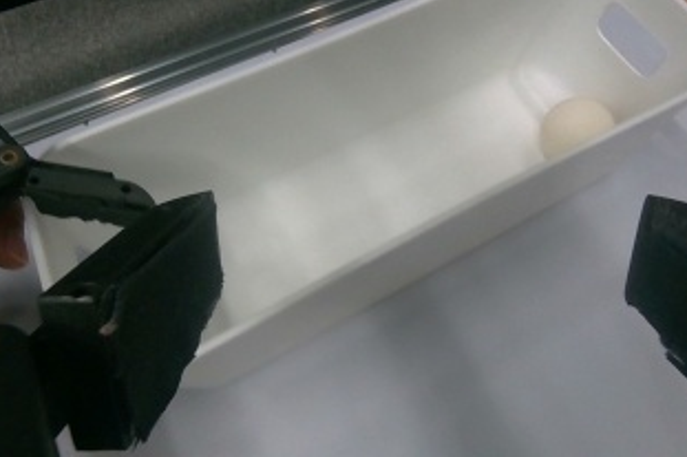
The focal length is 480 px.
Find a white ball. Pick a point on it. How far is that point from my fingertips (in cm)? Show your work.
Where the fingertips would meet: at (412, 219), depth ≈ 11.2 cm
White ball: at (579, 120), depth ≈ 26.7 cm
Ahead = object depth − fingertip depth = 26.7 − 11.2 = 15.5 cm
Right of the fingertips ≈ 10.5 cm
Down from the fingertips ≈ -4.6 cm
Distance = √(ahead² + right² + down²) = √(15.5² + 10.5² + (-4.6)²) = 19.3 cm
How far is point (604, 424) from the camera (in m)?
0.226
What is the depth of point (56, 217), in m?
0.173
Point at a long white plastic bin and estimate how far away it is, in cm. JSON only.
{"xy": [356, 140], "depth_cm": 28.0}
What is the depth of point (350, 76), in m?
0.230
